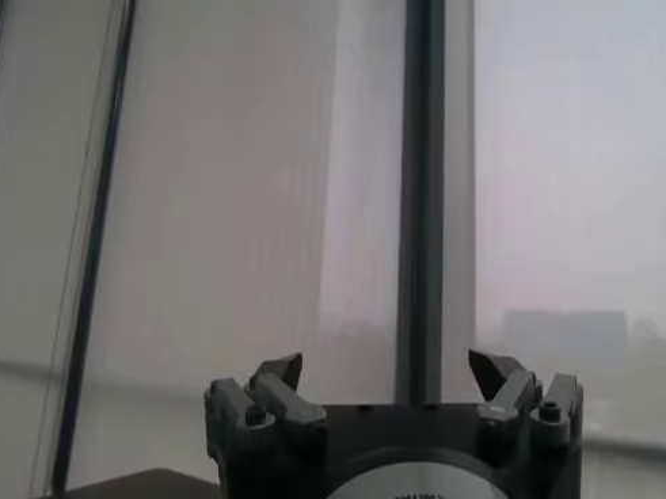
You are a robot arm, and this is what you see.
true distance the spot at pixel 178,404 to the spot at pixel 31,49 (meters) = 1.62
larger camera distance the spot at pixel 37,99 or the spot at pixel 147,267 = spot at pixel 37,99
lens-to-spot at pixel 178,46 distance (meters) = 1.47
